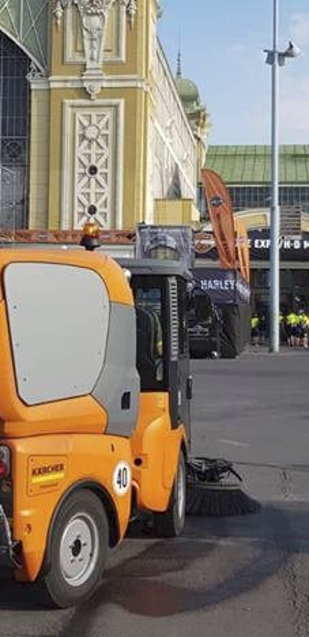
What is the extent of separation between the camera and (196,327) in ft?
27.2

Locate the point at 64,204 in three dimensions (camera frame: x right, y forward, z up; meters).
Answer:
(-4.77, 51.24, 6.04)

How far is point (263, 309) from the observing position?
5739 cm

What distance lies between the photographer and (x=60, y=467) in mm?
5863

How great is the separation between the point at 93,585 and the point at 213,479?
11.7ft

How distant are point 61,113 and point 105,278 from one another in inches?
1829

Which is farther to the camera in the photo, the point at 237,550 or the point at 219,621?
the point at 237,550

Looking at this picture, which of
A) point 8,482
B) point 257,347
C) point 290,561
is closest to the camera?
point 8,482

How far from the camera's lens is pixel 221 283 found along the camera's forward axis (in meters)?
31.3

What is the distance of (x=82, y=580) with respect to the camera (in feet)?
20.7

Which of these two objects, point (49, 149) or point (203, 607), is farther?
point (49, 149)

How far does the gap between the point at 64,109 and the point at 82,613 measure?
47165 mm

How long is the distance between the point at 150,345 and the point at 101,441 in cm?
144

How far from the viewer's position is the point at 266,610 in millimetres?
6361

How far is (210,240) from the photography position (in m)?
54.2

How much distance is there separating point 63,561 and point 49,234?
148 feet

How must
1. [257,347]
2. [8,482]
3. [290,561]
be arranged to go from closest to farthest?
[8,482] → [290,561] → [257,347]

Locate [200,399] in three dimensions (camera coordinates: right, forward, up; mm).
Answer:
(921, 19816, -1614)

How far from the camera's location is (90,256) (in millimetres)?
6286

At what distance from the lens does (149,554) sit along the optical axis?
7.71 meters

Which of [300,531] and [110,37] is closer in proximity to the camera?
[300,531]

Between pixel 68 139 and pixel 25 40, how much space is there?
6.85 m

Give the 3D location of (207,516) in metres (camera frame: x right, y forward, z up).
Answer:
(0.49, 9.34, -1.85)
